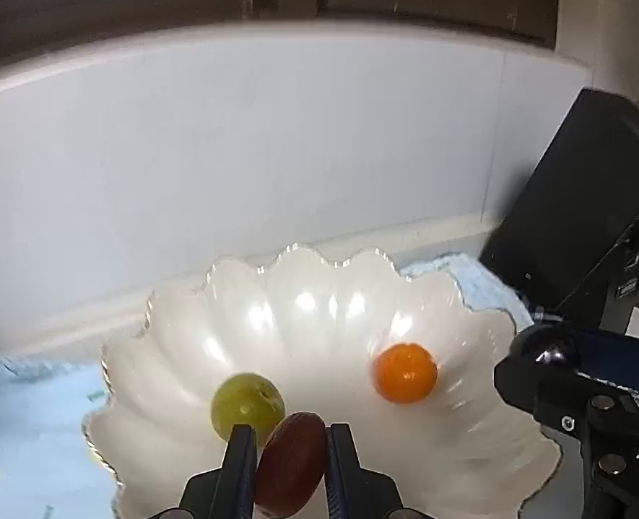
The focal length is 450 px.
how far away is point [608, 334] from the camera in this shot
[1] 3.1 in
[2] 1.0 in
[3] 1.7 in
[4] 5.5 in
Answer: 4
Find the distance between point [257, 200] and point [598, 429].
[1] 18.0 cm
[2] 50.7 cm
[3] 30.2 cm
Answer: 3
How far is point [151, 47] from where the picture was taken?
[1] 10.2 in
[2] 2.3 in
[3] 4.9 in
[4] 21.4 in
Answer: 1
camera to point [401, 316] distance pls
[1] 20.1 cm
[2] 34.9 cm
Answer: 2
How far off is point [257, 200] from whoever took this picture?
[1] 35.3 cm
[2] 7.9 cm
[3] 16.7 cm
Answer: 1
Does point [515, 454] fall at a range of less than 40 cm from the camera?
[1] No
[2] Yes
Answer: 2
